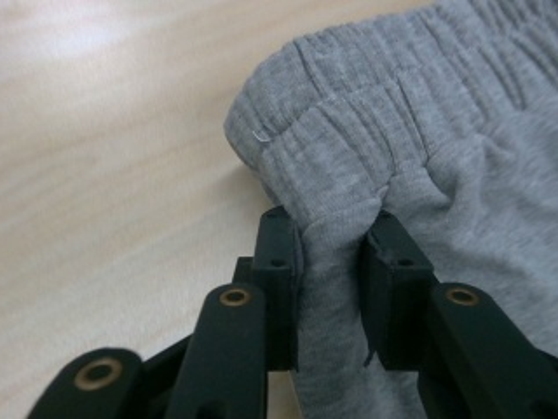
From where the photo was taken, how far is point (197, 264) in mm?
124

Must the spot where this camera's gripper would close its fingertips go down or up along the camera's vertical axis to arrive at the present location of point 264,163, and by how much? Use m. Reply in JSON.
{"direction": "up", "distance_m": 0.019}

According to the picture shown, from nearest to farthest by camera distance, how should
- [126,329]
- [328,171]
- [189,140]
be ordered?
1. [328,171]
2. [126,329]
3. [189,140]

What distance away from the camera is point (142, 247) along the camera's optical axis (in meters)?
0.12

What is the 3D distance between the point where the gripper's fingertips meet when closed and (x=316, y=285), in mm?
28

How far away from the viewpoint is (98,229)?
0.417 feet

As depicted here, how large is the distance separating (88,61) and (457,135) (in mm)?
141

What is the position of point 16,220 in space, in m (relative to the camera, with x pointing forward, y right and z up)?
(0.127, -0.086, -0.004)

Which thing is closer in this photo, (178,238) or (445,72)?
(445,72)

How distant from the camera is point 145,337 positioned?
11.5cm

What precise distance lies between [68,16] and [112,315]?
128 mm

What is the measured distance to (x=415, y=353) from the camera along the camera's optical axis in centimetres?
7.3

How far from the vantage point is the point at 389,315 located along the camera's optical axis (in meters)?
0.07

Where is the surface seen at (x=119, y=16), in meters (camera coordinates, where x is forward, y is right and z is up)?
(0.163, -0.068, 0.082)

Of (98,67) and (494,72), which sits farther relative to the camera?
(98,67)

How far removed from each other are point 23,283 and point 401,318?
0.11m

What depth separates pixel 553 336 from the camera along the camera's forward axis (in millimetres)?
90

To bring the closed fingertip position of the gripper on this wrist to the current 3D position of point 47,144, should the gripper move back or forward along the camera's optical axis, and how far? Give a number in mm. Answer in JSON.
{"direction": "forward", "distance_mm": 26}

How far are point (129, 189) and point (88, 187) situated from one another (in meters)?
0.01

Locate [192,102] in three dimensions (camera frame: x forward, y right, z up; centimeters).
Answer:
(14.8, -3.3, 4.2)

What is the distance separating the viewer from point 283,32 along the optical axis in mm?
164

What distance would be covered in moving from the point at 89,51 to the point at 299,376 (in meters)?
0.15

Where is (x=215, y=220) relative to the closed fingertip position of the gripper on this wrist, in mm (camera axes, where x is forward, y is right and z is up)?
(17, -36, 4)

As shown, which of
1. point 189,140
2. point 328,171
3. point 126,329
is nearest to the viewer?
point 328,171

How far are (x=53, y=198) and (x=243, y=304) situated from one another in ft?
0.33

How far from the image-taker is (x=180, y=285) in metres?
0.12

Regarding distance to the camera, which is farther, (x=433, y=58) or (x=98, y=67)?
(x=98, y=67)
